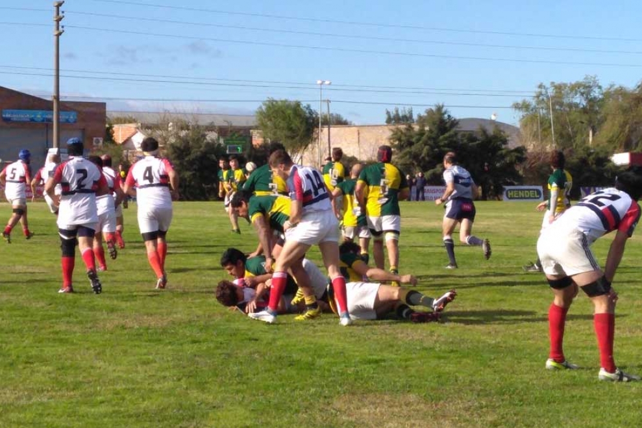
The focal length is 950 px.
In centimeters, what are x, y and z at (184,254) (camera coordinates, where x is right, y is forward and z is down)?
(-263, 1836, 78)

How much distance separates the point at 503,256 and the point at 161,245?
25.5ft

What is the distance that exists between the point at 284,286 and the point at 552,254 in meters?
3.39

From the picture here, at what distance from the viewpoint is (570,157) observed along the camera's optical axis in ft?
229

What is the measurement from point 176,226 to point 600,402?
70.2 feet

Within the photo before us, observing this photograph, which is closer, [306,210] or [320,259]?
[306,210]

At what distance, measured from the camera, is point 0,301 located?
11.7 m

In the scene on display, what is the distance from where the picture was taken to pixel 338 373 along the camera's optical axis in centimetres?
753

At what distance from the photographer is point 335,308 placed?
1023cm

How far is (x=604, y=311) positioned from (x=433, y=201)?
4875 centimetres

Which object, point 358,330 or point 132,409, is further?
point 358,330

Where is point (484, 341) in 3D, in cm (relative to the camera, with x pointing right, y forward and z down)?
(154, 898, 120)

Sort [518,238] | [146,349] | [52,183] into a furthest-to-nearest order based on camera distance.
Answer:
[518,238] > [52,183] > [146,349]

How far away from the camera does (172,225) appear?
28.0m

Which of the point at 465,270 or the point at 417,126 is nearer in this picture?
the point at 465,270

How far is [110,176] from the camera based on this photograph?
16.5 metres

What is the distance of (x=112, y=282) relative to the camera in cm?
1360

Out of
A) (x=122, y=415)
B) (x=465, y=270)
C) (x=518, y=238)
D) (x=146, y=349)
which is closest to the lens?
(x=122, y=415)

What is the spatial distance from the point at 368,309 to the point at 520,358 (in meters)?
2.24

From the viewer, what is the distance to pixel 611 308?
284 inches

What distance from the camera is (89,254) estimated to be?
40.1ft

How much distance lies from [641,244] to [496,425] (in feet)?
55.2

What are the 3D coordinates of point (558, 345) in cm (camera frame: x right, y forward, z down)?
(190, 763, 105)
